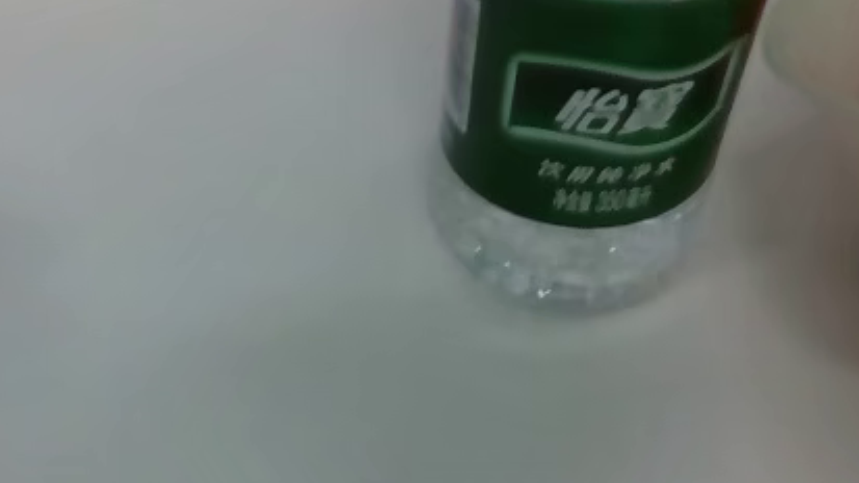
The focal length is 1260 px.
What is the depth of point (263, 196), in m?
0.304
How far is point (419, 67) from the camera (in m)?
0.332
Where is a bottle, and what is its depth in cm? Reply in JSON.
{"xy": [604, 21], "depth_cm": 21.9}
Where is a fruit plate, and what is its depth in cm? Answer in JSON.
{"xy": [835, 28], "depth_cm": 26.2}
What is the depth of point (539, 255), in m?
0.265
